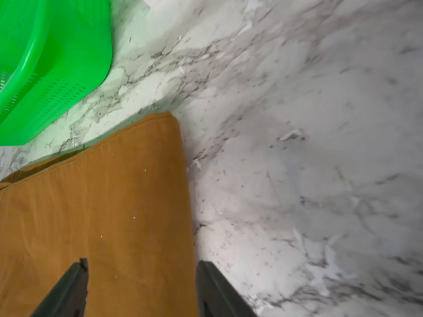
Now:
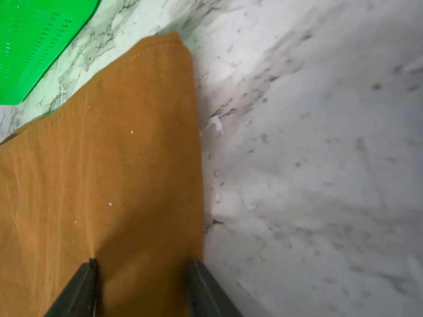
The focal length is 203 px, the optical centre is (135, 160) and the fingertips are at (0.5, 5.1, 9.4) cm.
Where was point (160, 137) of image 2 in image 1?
[164, 173]
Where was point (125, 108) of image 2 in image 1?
[140, 155]
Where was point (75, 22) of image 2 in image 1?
[89, 88]
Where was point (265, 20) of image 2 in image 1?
[218, 107]
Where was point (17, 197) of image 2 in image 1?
[34, 227]
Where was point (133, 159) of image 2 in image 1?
[147, 187]
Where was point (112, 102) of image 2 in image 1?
[130, 151]
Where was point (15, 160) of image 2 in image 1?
[32, 194]
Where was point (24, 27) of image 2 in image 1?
[52, 93]
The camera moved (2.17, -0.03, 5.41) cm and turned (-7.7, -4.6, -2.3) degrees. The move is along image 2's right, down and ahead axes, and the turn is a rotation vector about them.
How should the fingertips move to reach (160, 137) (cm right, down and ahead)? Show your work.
In image 1: (164, 173)
Lens distortion: small
Without the rotation = (164, 173) rotated by (7.7, 4.6, 2.3) degrees = (181, 147)
Shift in x = 181 − 160 = 21 px
Pixels from centre = 181 − 135 = 46 px
Depth = (focal length × move right − pixels from centre × move ahead) / shift = (203 × 2.17 − 46 × 5.41) / 21 = (440.51 − 248.86) / 21 = 191.65 / 21 = 9.1 cm
Right of the camera = (x − centre x) × depth / focal length = (160 − 135) × 9.1 / 203 = 1.1 cm
Down from the camera = (y − centre y) × depth / focal length = (137 − 160) × 9.1 / 203 = -1.0 cm
From the fingertips = (right, down, depth) − fingertips = (1.1, -1.0, 9.1) − (0.5, 5.1, 9.4) = (0.6, -6.1, -0.3) cm
Is that point where the fingertips would close? no
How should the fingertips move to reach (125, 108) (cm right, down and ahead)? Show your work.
In image 1: (140, 155)
Lens distortion: small
Without the rotation = (140, 155) rotated by (7.7, 4.6, 2.3) degrees = (157, 128)
Shift in x = 157 − 125 = 32 px
Pixels from centre = 157 − 135 = 22 px
Depth = (focal length × move right − pixels from centre × move ahead) / shift = (203 × 2.17 − 22 × 5.41) / 32 = (440.51 − 119.02) / 32 = 321.49 / 32 = 10.0 cm
Right of the camera ≈ -0.5 cm
Down from the camera ≈ -2.4 cm
From the fingertips = (right, down, depth) − fingertips = (-0.5, -2.4, 10.0) − (0.5, 5.1, 9.4) = (-1.0, -7.5, 0.6) cm
Is that point where the fingertips would close? no
